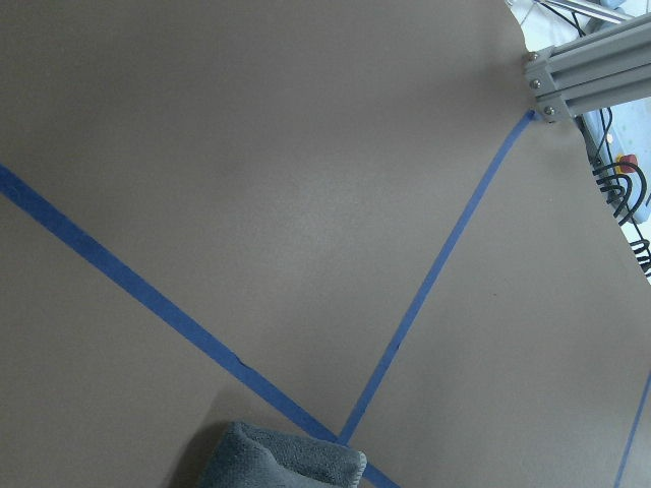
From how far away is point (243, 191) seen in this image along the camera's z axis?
28.5cm

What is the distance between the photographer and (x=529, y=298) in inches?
17.74

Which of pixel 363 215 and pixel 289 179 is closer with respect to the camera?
pixel 289 179

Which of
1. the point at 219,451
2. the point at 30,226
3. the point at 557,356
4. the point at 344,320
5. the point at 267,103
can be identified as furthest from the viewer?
the point at 557,356

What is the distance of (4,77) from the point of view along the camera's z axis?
21.7 cm

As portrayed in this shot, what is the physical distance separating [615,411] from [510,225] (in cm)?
28.8

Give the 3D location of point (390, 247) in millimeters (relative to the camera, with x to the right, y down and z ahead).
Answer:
(48, 1, 351)

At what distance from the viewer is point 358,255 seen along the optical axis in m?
0.334

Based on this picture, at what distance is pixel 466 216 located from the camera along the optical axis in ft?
1.316

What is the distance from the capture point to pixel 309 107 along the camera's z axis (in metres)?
0.314

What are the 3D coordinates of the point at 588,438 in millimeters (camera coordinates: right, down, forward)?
(283, 208, 507)

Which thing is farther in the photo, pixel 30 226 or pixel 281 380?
pixel 281 380

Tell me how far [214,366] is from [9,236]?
0.123 m

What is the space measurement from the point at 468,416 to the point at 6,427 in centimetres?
32.8

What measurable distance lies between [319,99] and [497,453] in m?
0.339

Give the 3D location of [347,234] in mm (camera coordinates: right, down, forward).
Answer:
(15, -8, 329)

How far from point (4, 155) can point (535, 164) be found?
0.432m

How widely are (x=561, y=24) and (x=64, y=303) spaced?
0.739 m

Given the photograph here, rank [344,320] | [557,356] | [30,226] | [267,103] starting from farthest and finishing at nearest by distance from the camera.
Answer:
[557,356], [344,320], [267,103], [30,226]

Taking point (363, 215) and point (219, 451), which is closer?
point (219, 451)

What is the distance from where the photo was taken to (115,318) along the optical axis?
24.2 centimetres

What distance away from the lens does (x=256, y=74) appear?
0.292 meters

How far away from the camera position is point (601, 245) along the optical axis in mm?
533
